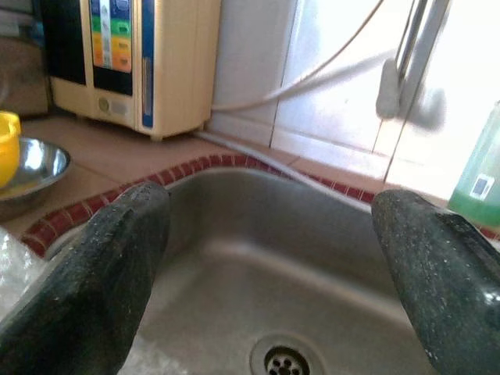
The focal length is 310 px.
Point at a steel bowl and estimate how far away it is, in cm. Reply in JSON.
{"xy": [44, 162], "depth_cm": 29.9}
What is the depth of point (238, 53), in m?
0.508
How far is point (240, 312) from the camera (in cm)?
38.9
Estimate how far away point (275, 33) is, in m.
0.474
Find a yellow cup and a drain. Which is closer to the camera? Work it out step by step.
Yellow cup: pixel (9, 120), depth ≈ 28.2 cm
Drain: pixel (278, 355), depth ≈ 35.0 cm
Depths: 28.2 < 35.0
Answer: yellow cup
